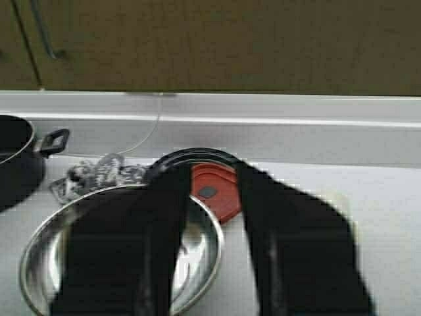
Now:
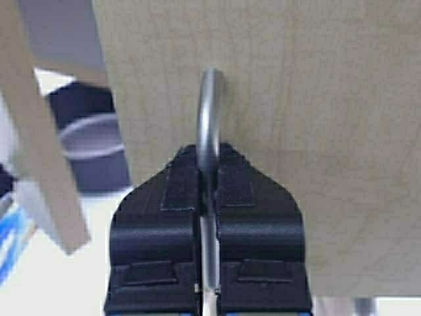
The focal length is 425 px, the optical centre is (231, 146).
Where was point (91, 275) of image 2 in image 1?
out of view
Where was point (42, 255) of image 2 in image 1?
out of view
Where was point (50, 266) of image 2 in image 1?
out of view
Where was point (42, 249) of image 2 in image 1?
out of view
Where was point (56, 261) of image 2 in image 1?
out of view
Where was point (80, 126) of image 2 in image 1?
out of view
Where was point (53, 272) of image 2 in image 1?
out of view
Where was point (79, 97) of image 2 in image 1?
out of view
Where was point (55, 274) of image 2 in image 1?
out of view
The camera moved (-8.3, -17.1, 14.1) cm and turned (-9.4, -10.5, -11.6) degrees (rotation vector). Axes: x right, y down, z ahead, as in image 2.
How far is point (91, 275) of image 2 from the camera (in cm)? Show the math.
In image 1: out of view, so can't triangulate
Estimated depth ≈ 54.5 cm
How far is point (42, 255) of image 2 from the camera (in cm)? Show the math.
In image 1: out of view, so can't triangulate
Estimated depth ≈ 56.3 cm
